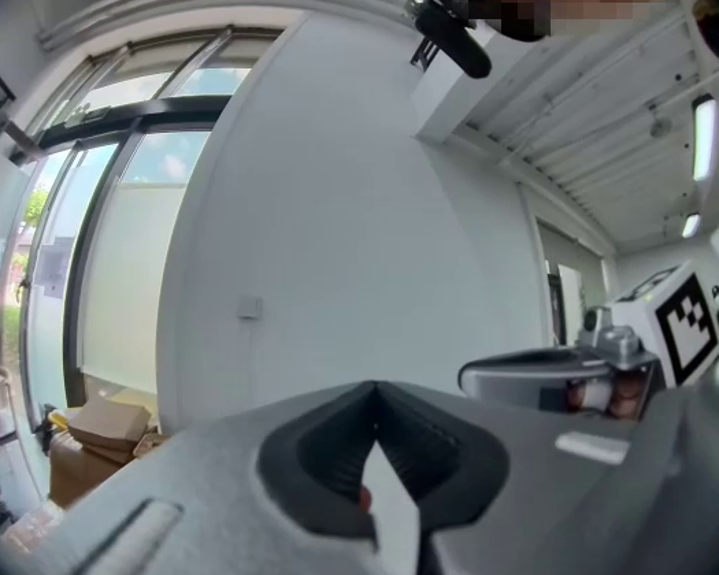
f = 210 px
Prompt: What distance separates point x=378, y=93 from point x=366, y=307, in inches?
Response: My estimate is 58.6 in.

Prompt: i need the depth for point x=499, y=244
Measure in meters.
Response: Depth: 1.206 m.

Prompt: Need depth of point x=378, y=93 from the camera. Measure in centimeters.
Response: Roughly 113.3 cm from the viewpoint.

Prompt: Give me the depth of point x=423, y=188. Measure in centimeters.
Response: I'd estimate 107.9 cm.

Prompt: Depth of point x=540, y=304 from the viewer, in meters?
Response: I'd say 1.280 m.

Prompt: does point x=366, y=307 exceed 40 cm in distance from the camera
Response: Yes.

